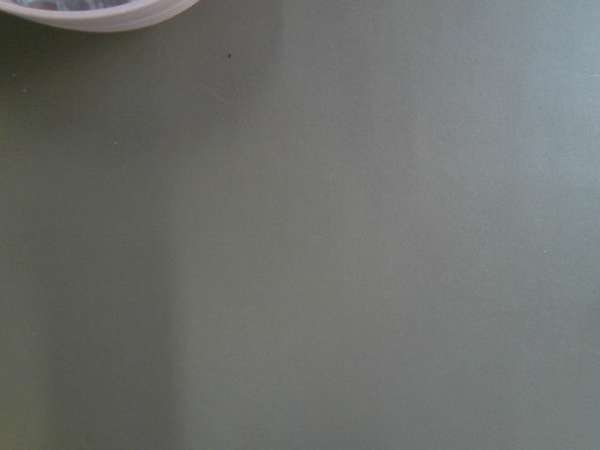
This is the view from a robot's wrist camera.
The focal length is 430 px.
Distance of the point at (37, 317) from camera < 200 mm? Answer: nope
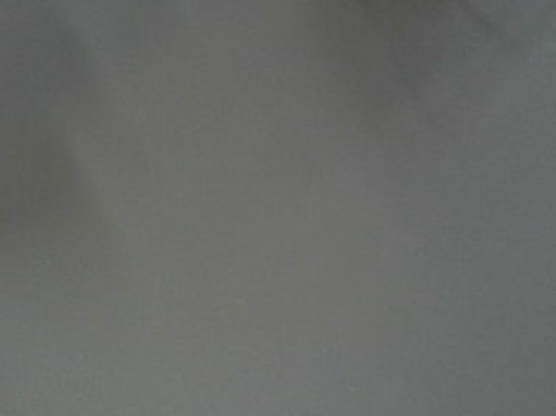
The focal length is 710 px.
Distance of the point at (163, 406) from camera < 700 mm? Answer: yep
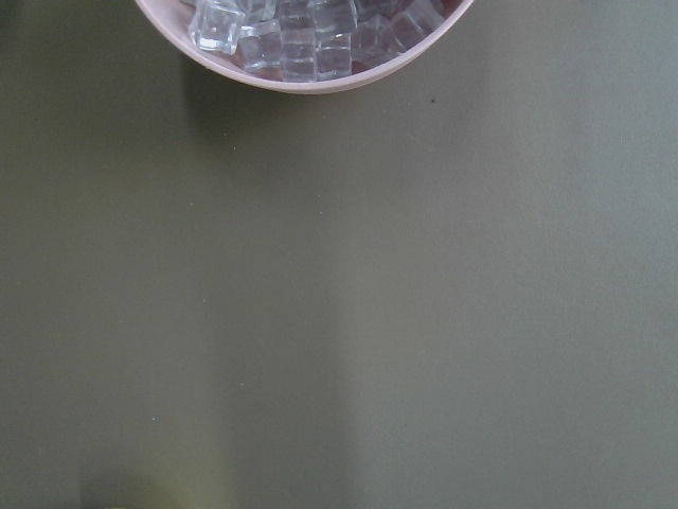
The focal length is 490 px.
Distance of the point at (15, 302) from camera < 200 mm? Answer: nope
